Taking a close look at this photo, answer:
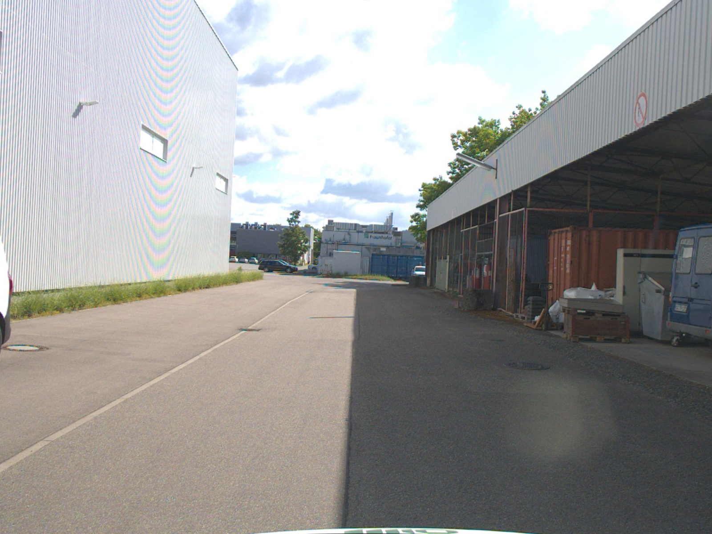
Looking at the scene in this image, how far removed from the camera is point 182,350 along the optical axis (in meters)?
12.3

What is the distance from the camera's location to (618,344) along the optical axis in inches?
576

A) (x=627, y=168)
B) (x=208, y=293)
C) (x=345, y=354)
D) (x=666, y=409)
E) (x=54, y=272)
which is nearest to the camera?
(x=666, y=409)

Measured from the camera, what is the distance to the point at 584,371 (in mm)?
10635

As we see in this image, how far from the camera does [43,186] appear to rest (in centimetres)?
2133

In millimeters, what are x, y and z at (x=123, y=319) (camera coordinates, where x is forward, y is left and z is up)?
(16863, 5435, -1175)

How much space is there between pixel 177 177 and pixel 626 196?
22.0m

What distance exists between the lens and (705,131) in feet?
64.0

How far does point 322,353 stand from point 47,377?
177 inches

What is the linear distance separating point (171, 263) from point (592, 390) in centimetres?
3001

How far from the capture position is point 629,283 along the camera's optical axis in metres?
16.3

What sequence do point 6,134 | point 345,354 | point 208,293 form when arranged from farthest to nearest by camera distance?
1. point 208,293
2. point 6,134
3. point 345,354

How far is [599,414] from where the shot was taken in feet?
24.6

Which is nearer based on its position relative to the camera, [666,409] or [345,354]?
[666,409]

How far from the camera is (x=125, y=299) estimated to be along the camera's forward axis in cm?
2145

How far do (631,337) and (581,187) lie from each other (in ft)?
61.8

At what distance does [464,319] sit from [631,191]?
15507 mm

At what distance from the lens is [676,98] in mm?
11219

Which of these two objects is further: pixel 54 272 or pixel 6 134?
pixel 54 272

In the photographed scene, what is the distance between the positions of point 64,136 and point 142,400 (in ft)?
55.4

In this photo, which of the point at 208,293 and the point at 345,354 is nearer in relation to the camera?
the point at 345,354

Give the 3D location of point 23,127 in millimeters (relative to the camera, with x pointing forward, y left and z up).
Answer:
(19797, 9117, 3650)

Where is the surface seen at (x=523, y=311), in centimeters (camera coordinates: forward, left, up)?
(2189, -511, -129)
